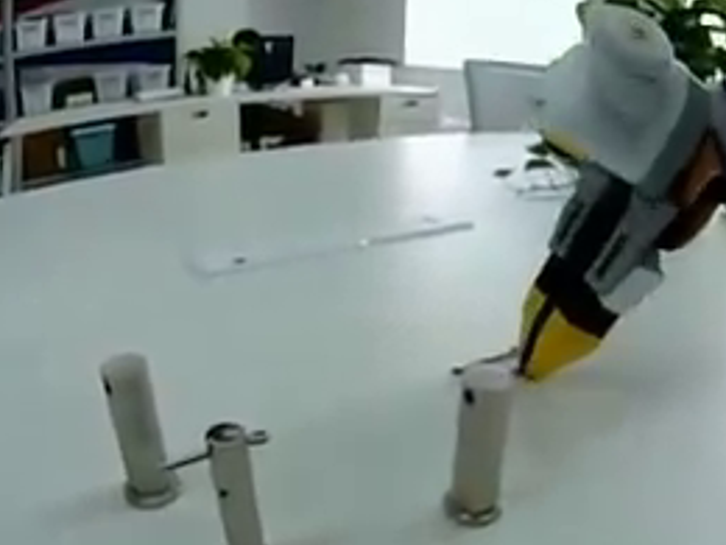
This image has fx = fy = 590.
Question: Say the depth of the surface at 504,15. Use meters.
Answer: Around 3.58 m.

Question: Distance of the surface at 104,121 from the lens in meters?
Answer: Around 4.18 m.

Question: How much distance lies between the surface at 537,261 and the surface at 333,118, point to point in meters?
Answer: Around 3.26 m.

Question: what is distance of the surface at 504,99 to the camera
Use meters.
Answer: Around 1.75 m.

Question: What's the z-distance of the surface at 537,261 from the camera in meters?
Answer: Around 0.52 m.

